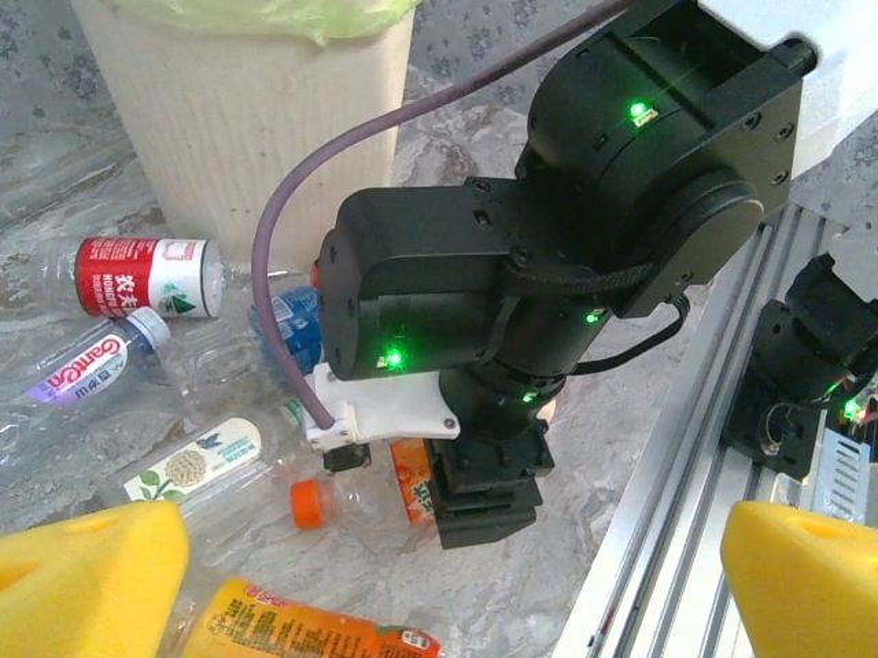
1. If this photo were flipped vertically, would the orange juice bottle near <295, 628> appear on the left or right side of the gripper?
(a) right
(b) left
(b)
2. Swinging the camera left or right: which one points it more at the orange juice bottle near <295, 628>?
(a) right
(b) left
(b)
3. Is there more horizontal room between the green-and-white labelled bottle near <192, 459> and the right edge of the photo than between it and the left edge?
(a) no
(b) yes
(b)
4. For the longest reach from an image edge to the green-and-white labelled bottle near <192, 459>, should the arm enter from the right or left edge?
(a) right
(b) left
(a)
